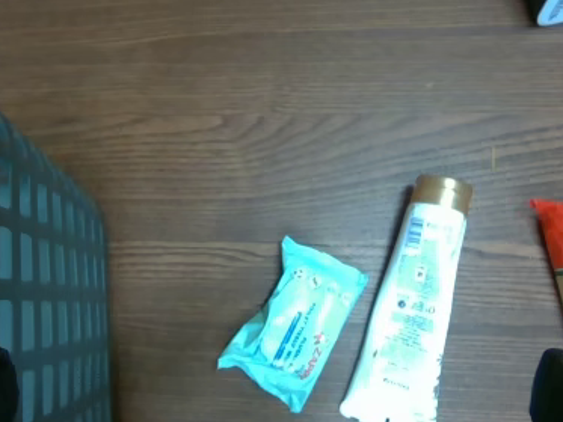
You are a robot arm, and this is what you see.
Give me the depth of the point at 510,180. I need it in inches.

about 17.8 in

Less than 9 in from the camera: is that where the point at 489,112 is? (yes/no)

no

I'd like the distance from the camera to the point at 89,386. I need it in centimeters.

about 34.7 cm

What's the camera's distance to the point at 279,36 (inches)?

about 19.2 in

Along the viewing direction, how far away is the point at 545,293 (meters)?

about 0.432 m

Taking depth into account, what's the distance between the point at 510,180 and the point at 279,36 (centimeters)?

about 25.9 cm

